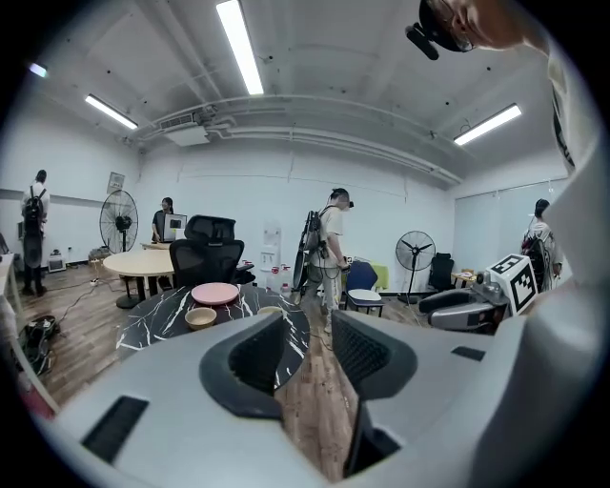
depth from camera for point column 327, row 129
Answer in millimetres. About 2179 millimetres
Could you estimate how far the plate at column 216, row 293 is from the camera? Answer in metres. About 0.703 metres
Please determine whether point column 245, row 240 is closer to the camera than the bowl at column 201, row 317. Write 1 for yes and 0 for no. 0
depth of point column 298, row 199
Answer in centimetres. About 256.7 centimetres
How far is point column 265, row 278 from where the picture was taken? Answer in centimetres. About 238.5 centimetres
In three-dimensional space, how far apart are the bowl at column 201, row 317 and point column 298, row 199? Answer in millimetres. About 2398 millimetres
